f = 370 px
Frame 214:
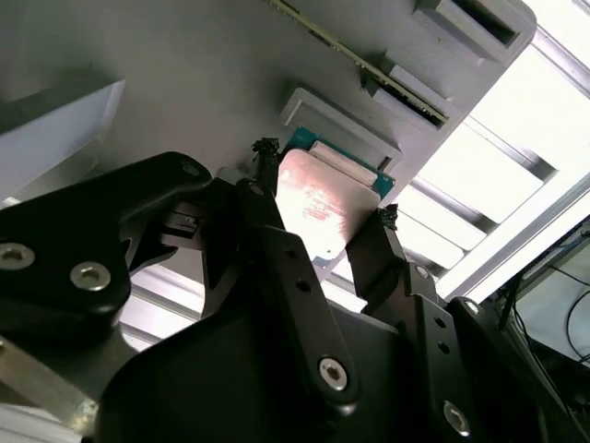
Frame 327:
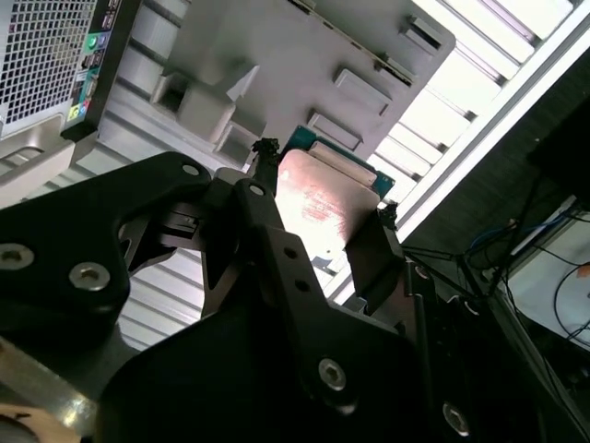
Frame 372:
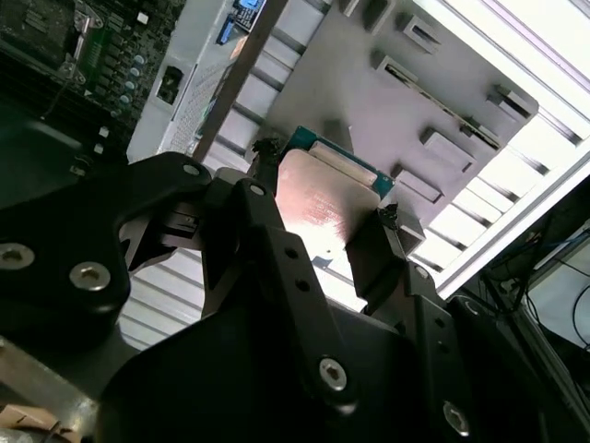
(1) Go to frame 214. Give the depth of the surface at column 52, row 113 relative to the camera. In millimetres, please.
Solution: 124 millimeters.
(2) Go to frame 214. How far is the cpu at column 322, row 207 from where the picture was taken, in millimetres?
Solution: 144 millimeters.
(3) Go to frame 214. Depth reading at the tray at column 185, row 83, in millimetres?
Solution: 165 millimeters.
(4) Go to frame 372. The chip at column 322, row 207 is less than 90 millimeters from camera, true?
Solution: Nope.
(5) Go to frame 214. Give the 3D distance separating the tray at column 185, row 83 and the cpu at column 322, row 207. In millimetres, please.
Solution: 86 millimeters.
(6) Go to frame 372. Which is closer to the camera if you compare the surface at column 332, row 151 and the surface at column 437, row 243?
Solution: The surface at column 332, row 151.
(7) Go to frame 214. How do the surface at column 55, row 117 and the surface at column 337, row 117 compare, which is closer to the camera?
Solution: The surface at column 55, row 117.
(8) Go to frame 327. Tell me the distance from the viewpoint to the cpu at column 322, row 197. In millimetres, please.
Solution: 143 millimeters.
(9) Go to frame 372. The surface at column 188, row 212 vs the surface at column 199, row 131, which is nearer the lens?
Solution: The surface at column 188, row 212.
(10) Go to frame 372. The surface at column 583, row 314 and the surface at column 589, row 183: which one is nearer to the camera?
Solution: The surface at column 589, row 183.
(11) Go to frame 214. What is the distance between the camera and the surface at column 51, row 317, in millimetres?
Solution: 57 millimeters.
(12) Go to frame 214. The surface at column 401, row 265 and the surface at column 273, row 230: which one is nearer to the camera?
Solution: The surface at column 273, row 230.
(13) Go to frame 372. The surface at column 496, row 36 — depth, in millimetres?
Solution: 322 millimeters.
